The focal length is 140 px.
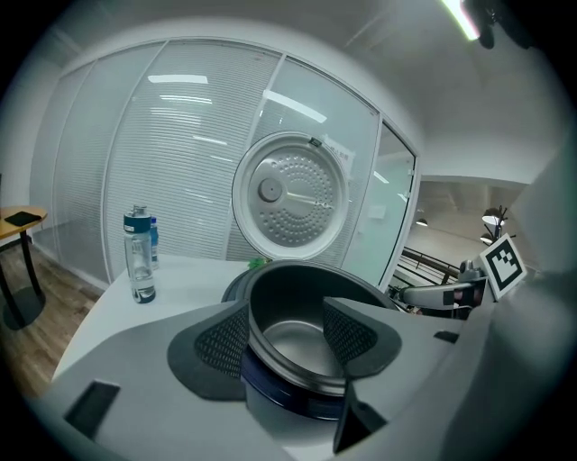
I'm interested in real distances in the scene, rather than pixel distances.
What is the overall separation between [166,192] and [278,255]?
95.0 centimetres

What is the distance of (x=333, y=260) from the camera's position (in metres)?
1.286

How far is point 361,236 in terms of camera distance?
54.37 inches

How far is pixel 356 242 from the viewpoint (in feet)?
4.517

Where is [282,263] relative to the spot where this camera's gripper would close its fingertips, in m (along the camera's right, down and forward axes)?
(-0.017, 0.005, 0.146)

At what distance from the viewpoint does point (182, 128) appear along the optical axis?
0.638 m

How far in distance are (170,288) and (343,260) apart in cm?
135.1

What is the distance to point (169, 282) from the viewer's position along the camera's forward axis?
36.9 centimetres

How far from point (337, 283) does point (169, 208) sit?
41.27 inches

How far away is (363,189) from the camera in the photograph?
117.7 centimetres

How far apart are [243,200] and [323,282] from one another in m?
0.221

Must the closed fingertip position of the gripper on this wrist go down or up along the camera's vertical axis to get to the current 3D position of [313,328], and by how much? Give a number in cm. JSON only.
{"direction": "down", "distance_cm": 15.8}

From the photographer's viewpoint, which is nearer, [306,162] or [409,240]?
[306,162]

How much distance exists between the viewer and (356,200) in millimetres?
1182

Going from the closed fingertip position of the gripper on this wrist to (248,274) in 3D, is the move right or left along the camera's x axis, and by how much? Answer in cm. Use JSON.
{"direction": "left", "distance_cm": 6.8}

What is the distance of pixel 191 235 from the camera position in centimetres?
82.9

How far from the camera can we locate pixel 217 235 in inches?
34.82

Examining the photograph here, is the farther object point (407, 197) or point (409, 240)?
point (409, 240)

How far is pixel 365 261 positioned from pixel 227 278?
161.6 centimetres

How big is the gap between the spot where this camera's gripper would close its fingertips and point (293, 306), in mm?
192

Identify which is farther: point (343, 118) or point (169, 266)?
point (343, 118)

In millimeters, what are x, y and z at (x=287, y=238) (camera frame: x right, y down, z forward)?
(0, 12, 285)

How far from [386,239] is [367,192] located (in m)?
0.828

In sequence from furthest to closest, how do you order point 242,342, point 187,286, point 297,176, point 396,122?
point 396,122, point 187,286, point 297,176, point 242,342

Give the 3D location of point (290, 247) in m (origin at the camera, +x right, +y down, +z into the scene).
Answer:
(0.008, 0.032, 0.295)

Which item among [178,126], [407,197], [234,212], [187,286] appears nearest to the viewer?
[234,212]

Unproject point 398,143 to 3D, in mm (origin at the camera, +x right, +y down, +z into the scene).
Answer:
(1439, -1151, 1283)
